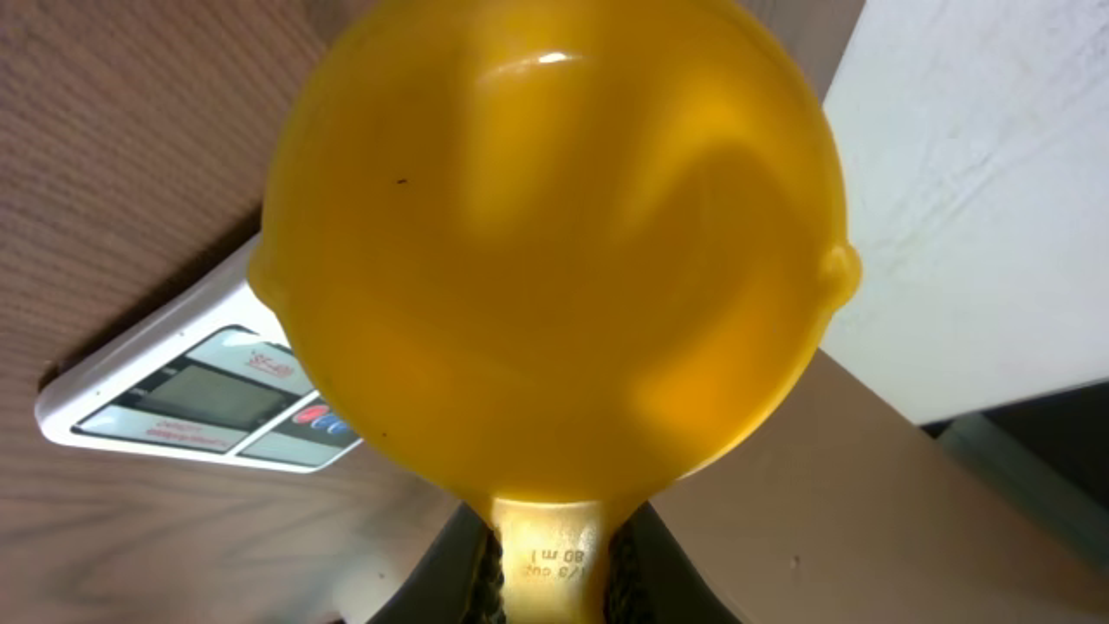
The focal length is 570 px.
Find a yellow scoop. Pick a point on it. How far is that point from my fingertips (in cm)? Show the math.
Where the fingertips would meet: at (552, 512), depth ≈ 9.5 cm
Yellow scoop: at (557, 266), depth ≈ 8.8 cm
Forward = object depth - fingertip depth = 8.8 - 9.5 = -0.7 cm
Right of the fingertips ≈ 0.1 cm
Down from the fingertips ≈ -4.1 cm
Straight-line distance = √(forward² + right² + down²) = √((-0.7)² + 0.1² + (-4.1)²) = 4.2 cm
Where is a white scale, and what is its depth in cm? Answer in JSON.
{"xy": [194, 390], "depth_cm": 18.4}
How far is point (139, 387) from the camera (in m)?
0.167
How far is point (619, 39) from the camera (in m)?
0.079
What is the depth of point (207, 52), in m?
0.133
